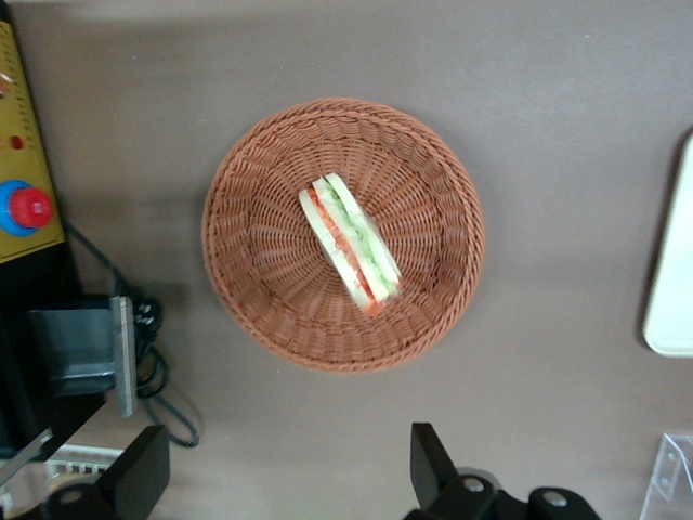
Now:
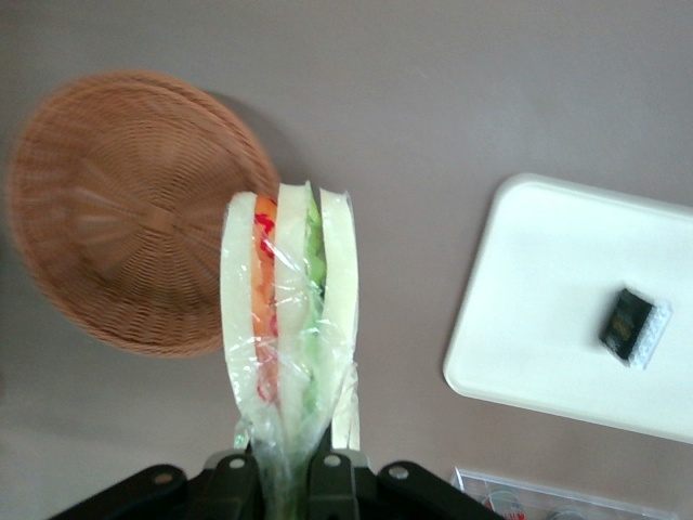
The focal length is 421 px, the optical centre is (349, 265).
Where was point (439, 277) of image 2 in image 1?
[627, 242]
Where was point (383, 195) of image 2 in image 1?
[560, 171]
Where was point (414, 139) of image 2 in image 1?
[587, 107]
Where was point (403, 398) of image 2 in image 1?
[600, 370]
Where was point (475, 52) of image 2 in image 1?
out of view
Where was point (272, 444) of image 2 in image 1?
moved
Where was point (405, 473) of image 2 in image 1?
on the gripper
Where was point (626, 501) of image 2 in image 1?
out of view
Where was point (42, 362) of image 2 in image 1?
[238, 397]
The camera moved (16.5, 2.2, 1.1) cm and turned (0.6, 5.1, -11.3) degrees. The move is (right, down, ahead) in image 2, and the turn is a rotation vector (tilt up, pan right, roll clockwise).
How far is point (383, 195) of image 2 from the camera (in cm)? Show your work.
Same point in image 1: (560, 171)
Lens distortion: small
With the camera's turn undone = (560, 171) rotated by (-0.6, -5.1, 11.3) degrees = (528, 217)
Parallax in x = 528 - 383 = 145 px
Pixels from centre = 528 - 349 = 179 px
Depth = (focal length × move right - pixels from centre × move ahead) / parallax = (421 × 16.5 - 179 × 1.1) / 145 = (6946.5 - 196.9) / 145 = 6749.6 / 145 = 46.5 cm
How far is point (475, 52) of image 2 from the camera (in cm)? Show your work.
Same point in image 1: out of view, so can't triangulate
Depth ≈ 41.4 cm
